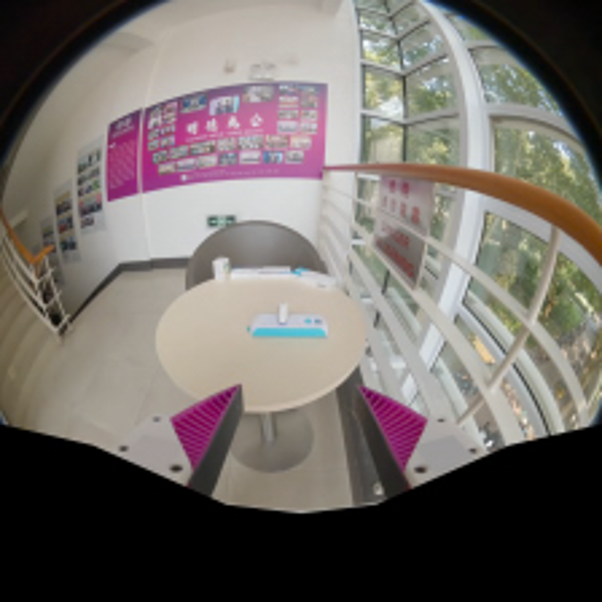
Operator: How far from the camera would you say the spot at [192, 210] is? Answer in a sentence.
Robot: The spot at [192, 210] sits 2.40 metres from the camera.
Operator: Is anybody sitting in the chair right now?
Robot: No, it's empty.
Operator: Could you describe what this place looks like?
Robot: It's a bright indoor corner with a round pale table and a grey chair, next to tall windows with trees outside. A magenta display covered in photos hangs on the white wall, and white railings with a wooden handrail run along the side. The two gripper fingers reach in from the bottom of the view.
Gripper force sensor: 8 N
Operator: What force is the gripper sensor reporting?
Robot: The gripper force sensor reads 8 N.
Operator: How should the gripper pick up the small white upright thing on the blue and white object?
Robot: Gently, by its sides.
